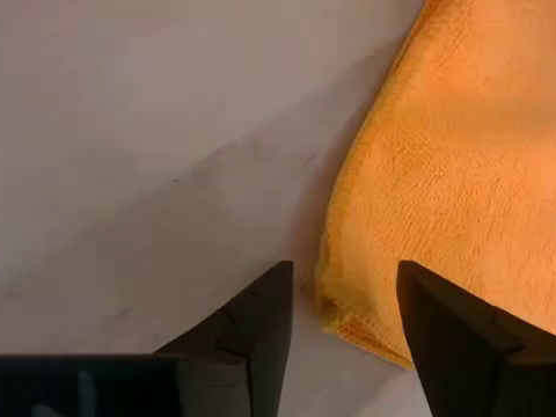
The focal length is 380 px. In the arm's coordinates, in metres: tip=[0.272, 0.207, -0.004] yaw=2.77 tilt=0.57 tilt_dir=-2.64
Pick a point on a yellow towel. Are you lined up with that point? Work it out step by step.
Yellow towel: pixel (512, 184)
Going straight down, the gripper lands at: (337, 271)
Offset right in the image ~ 0.077 m
Offset up in the image ~ 0.031 m
Image right, in the arm's axes = (cos(yaw), sin(yaw)) = (cos(2.77), sin(2.77)) = (-0.932, 0.363)
Image up, in the arm's axes = (-sin(yaw), cos(yaw)) = (-0.363, -0.932)
Move = offset right * image right + offset up * image up = 0.077 * (-0.932, 0.363) + 0.031 * (-0.363, -0.932) = (-0.083, -0.001) m
Target = tip + move = (0.272, 0.207) + (-0.083, -0.001) = (0.189, 0.206) m
Distance to move = sqrt((-0.083)**2 + (-0.001)**2) = 0.083 m
Lined up (within 0.02 m)? 0.083 >= 0.02, so no
